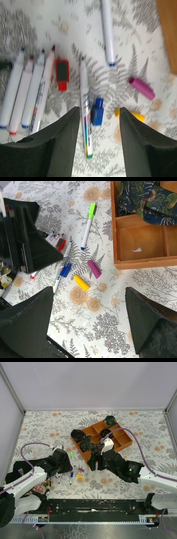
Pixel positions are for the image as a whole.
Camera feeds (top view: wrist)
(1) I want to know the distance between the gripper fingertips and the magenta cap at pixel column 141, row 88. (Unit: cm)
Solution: 7.7 cm
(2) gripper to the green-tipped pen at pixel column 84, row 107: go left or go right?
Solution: left
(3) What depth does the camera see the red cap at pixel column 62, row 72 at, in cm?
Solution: 16.2 cm
